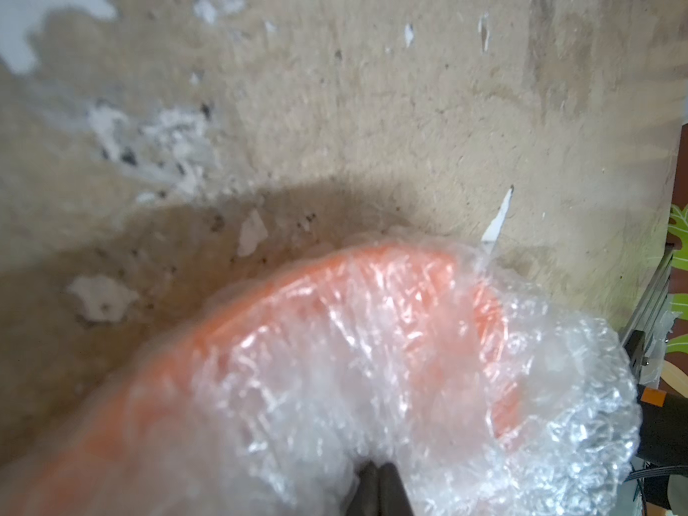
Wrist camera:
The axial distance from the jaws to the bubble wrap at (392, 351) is 0.011 metres.
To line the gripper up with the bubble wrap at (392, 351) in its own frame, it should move 0.005 metres right and 0.035 metres up.
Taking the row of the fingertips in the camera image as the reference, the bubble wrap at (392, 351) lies above it.
